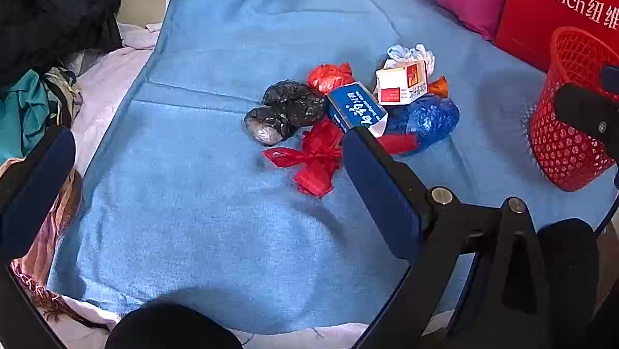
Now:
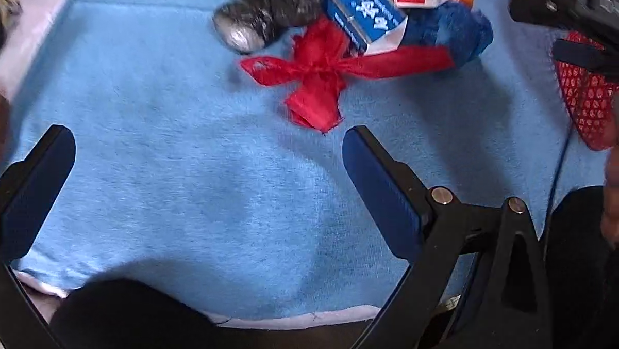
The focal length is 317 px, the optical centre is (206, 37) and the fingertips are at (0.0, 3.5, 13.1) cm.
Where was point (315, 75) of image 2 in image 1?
[315, 159]
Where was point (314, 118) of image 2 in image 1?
[314, 188]
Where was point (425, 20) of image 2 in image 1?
[401, 114]
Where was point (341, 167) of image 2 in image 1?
[334, 221]
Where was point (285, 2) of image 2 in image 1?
[297, 108]
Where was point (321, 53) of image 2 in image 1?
[321, 144]
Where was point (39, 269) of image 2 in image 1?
[101, 299]
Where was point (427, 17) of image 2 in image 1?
[403, 111]
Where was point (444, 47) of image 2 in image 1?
[412, 133]
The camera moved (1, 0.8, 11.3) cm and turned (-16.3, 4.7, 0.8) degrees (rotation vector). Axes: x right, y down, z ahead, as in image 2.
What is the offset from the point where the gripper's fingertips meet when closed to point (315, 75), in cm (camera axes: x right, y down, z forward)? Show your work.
Match in image 1: (315, 159)
Lens distortion: too large to triangulate
Depth: about 23.4 cm
Right of the camera: about 8.4 cm
Down from the camera: about 2.9 cm
From the fingertips = (right, down, depth) - fingertips = (8.4, 2.9, 23.4) - (0.0, 3.5, 13.1) = (8.4, -0.6, 10.3) cm
Would the fingertips close on that exact spot? no
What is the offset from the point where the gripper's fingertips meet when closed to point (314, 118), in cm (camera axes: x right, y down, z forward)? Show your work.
Match in image 1: (314, 188)
Lens distortion: too large to triangulate
Depth: about 20.9 cm
Right of the camera: about 7.6 cm
Down from the camera: about 5.7 cm
From the fingertips = (right, down, depth) - fingertips = (7.6, 5.7, 20.9) - (0.0, 3.5, 13.1) = (7.6, 2.2, 7.8) cm
Would the fingertips close on that exact spot? no
